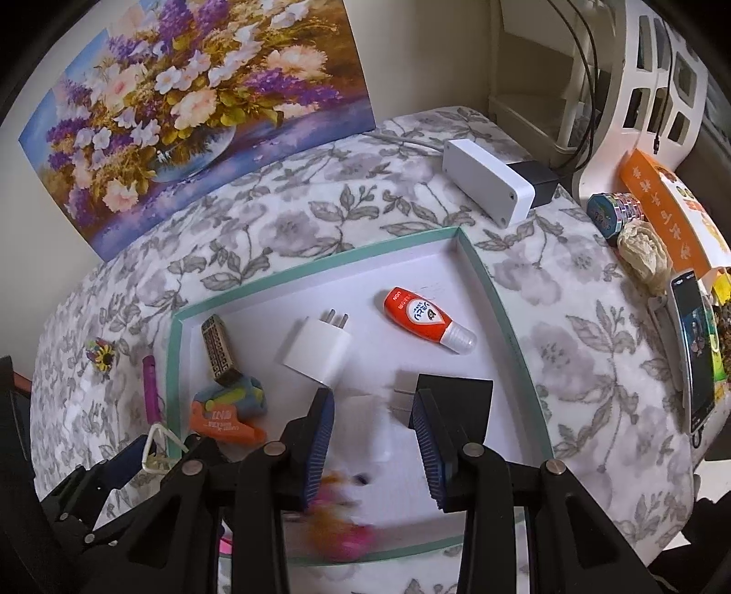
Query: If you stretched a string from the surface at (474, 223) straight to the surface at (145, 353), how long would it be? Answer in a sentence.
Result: distance from the surface at (474, 223) to the surface at (145, 353) is roughly 40.0 centimeters
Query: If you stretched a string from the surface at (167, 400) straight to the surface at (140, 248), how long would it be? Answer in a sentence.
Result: distance from the surface at (167, 400) to the surface at (140, 248) is roughly 32.9 centimeters
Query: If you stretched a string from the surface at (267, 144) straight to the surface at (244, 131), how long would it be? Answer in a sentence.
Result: distance from the surface at (267, 144) to the surface at (244, 131) is roughly 4.3 centimeters
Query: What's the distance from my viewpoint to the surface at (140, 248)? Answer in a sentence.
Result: The estimated depth of the surface at (140, 248) from the camera is 35.2 centimeters.
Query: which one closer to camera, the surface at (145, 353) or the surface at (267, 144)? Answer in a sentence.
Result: Of the surface at (145, 353) and the surface at (267, 144), the shallower in depth is the surface at (145, 353).
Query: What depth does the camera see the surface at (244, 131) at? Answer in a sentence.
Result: The surface at (244, 131) appears at a camera distance of 30.5 centimeters.
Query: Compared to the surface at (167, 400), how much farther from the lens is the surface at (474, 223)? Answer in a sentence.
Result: From the viewpoint, the surface at (474, 223) is farther than the surface at (167, 400) by approximately 5.6 centimeters.
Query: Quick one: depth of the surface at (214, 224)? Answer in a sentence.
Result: The camera sees the surface at (214, 224) at a depth of 32.2 centimeters.
